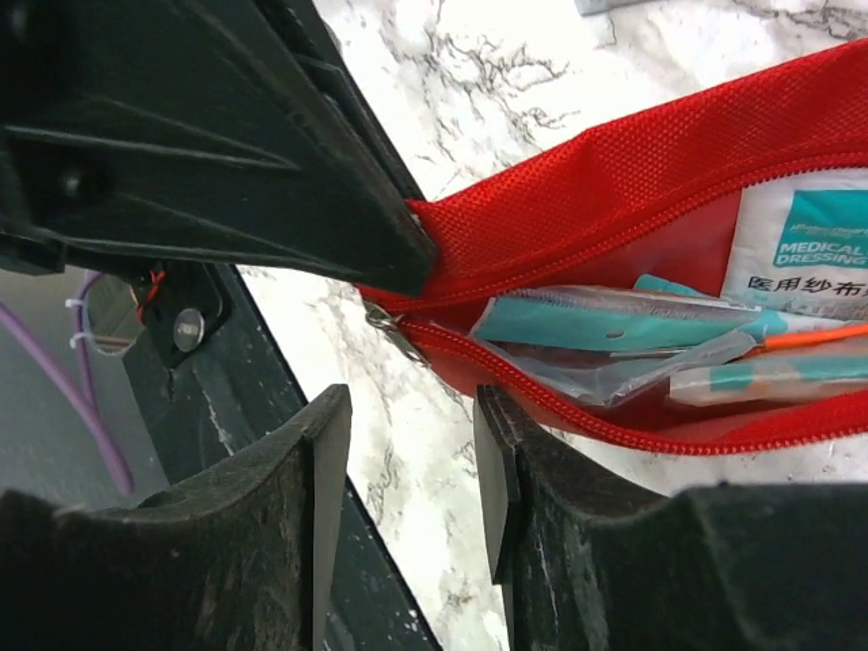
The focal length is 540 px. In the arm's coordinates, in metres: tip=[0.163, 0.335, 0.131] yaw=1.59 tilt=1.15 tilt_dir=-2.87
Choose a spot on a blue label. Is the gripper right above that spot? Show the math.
Blue label: at (827, 223)
Going straight down, the gripper lands at: (538, 409)
Offset right in the image ~ 0.104 m
Offset up in the image ~ 0.037 m
Image right, in the arm's axes = (cos(yaw), sin(yaw)) = (cos(1.59), sin(1.59)) = (-0.019, 1.000)
Image up, in the arm's axes = (-sin(yaw), cos(yaw)) = (-1.000, -0.019)
Move = offset right * image right + offset up * image up = 0.104 * (-0.019, 1.000) + 0.037 * (-1.000, -0.019) = (-0.039, 0.103) m
Target = tip + move = (0.163, 0.335) + (-0.039, 0.103) = (0.124, 0.438) m
Distance to move = sqrt((-0.039)**2 + 0.103**2) = 0.110 m
Lined up (within 0.02 m)? 0.110 >= 0.02, so no
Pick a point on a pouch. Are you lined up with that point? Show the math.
Pouch: at (638, 197)
Going straight down, the gripper lands at: (538, 409)
Offset right in the image ~ 0.065 m
Offset up in the image ~ 0.037 m
Image right, in the arm's axes = (cos(yaw), sin(yaw)) = (cos(1.59), sin(1.59)) = (-0.019, 1.000)
Image up, in the arm's axes = (-sin(yaw), cos(yaw)) = (-1.000, -0.019)
Move = offset right * image right + offset up * image up = 0.065 * (-0.019, 1.000) + 0.037 * (-1.000, -0.019) = (-0.038, 0.064) m
Target = tip + move = (0.163, 0.335) + (-0.038, 0.064) = (0.125, 0.399) m
Distance to move = sqrt((-0.038)**2 + 0.064**2) = 0.074 m
Lined up (within 0.02 m)? 0.074 >= 0.02, so no
